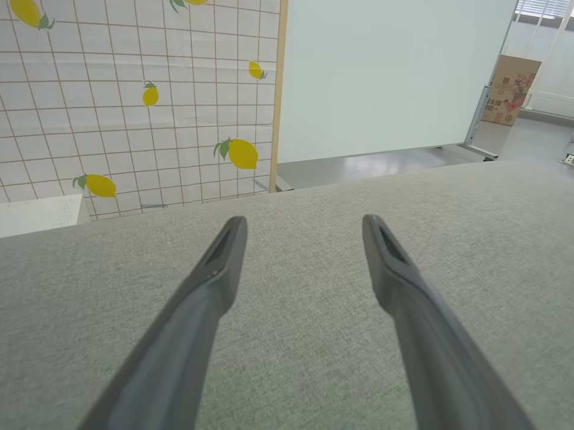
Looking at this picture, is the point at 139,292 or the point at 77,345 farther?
the point at 139,292

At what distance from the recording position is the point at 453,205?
11.61 inches

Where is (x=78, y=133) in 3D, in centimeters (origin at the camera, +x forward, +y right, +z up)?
(58.5, -42.2, 16.6)

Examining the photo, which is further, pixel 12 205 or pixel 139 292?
pixel 12 205

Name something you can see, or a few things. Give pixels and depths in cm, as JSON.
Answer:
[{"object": "lemon-print wall", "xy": [91, 89], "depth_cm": 55.5}, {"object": "white panel", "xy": [390, 71], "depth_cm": 102.5}]

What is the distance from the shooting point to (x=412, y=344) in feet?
0.22

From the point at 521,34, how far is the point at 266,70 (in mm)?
2869

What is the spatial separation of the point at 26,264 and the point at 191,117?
54.4 centimetres

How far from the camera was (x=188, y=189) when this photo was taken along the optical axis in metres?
0.75

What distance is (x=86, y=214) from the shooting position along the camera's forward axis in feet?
2.14

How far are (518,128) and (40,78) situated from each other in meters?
3.10

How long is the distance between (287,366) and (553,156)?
2571mm

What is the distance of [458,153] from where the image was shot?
1.44 metres

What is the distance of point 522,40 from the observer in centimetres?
230.5

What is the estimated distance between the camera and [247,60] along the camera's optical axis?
2.120ft

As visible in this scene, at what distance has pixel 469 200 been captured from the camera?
1.014 feet

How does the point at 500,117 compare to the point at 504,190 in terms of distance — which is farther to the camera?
the point at 500,117

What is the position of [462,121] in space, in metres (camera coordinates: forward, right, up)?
(1.352, 0.848, 0.453)
